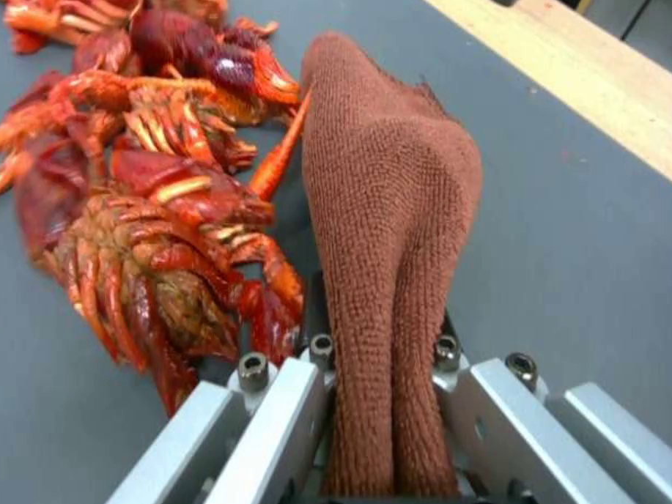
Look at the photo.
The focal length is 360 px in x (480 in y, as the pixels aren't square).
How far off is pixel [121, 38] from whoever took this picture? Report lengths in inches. Somewhere near 7.3 inches.
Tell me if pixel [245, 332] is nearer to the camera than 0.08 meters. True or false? False.
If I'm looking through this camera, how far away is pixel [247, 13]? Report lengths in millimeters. Approximately 246 millimeters.
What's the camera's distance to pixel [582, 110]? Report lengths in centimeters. I'd estimate 32.1 centimeters.
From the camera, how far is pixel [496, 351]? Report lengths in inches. About 5.9 inches.
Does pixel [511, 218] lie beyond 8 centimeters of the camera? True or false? True.
